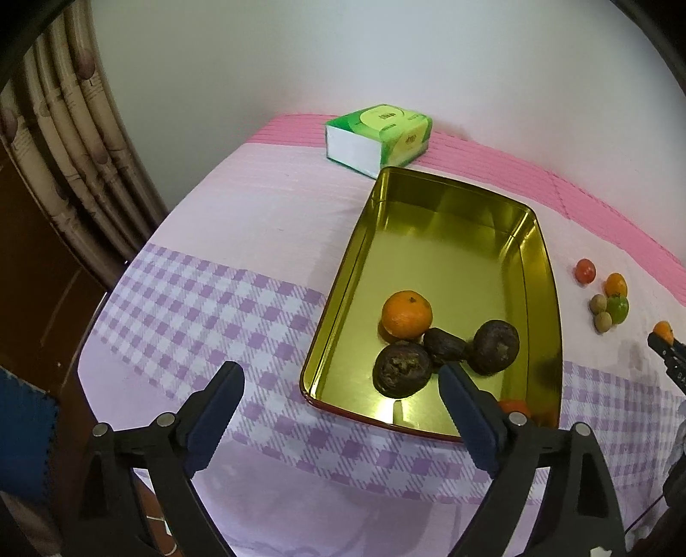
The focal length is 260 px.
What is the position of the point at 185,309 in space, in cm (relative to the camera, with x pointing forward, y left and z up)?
(22.4, 15.0, -1.7)

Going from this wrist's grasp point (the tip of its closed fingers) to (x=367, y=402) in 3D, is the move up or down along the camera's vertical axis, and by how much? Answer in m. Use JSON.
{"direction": "down", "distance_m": 0.046}

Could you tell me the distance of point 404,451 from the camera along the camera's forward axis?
0.521 feet

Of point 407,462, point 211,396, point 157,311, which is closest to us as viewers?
point 211,396

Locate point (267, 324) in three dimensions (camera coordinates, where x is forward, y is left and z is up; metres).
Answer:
(0.212, 0.061, -0.028)

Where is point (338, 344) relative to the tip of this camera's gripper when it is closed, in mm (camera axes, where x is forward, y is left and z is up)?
(72, 2, -7)

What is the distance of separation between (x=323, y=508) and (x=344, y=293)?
0.167 meters

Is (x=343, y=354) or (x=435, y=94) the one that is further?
(x=435, y=94)

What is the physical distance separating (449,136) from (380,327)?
0.403m

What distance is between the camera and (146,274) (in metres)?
0.249

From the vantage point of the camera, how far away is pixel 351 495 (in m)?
0.142

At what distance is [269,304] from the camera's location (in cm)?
22.3

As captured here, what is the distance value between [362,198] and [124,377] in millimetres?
327

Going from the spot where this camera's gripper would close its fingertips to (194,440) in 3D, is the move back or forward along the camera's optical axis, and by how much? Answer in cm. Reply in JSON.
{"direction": "back", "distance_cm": 6.9}

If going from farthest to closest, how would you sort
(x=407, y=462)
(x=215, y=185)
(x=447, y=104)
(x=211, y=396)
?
(x=447, y=104) → (x=215, y=185) → (x=407, y=462) → (x=211, y=396)

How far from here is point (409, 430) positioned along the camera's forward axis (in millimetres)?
124

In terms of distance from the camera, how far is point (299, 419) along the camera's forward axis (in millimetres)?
173

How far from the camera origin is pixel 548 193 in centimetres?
32.0

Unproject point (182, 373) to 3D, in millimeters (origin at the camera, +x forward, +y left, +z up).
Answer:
(190, 136, -70)

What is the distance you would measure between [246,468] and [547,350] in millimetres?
245

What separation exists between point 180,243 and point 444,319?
0.974 ft

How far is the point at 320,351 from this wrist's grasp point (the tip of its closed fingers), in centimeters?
4.7

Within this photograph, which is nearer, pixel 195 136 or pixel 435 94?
pixel 435 94

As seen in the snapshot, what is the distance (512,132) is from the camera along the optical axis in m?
0.345

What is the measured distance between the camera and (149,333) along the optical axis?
210mm

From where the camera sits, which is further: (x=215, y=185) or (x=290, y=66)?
(x=290, y=66)

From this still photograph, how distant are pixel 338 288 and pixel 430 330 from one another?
0.073 m
